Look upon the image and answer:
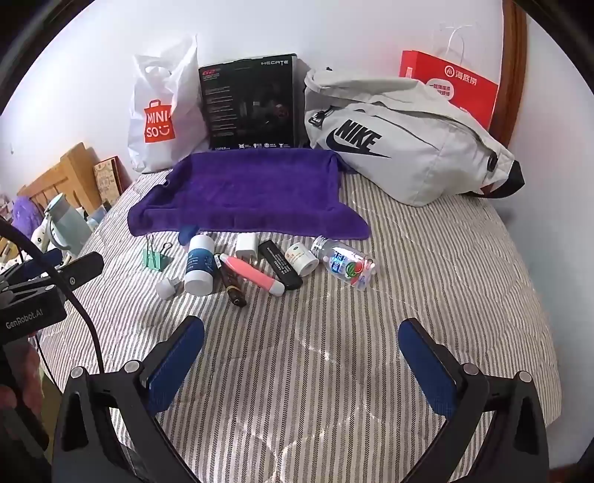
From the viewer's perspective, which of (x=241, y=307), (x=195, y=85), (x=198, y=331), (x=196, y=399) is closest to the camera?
(x=198, y=331)

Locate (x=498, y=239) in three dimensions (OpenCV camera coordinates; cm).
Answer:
(37.6, -2.6, 31.8)

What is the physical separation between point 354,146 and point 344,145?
0.079 ft

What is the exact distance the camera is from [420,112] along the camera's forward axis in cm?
27.3

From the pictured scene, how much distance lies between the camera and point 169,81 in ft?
1.11

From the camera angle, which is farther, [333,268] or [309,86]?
[309,86]

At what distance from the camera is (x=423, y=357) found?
0.08m

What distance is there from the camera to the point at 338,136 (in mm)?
390

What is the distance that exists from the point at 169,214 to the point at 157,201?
70mm

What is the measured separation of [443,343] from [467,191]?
0.28 m

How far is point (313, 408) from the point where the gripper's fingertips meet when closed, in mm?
119

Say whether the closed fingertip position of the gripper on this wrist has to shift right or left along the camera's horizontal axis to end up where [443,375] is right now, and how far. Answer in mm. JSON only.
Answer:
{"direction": "right", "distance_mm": 50}

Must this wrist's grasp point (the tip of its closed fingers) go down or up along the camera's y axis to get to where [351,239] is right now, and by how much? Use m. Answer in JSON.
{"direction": "up", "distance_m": 0.056}

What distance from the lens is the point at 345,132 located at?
0.37 metres

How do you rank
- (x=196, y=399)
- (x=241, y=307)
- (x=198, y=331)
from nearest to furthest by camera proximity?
(x=198, y=331)
(x=196, y=399)
(x=241, y=307)

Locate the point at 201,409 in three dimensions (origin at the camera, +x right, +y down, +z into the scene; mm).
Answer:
(-100, 155, 171)

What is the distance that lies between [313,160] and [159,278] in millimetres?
348

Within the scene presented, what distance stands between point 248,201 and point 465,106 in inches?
20.11

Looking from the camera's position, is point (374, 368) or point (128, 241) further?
point (128, 241)

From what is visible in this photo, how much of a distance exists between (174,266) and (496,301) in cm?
47.0

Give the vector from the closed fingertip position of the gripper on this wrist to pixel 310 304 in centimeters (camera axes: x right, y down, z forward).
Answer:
(0.9, 2.1, 12.5)

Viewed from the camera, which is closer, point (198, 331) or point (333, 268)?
point (198, 331)

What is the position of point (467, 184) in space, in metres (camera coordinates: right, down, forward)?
(0.281, -0.117, 0.300)

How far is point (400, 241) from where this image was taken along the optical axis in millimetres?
313

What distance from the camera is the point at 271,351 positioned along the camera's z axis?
0.710 ft

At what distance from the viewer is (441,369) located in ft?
0.21

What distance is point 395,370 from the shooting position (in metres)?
0.20
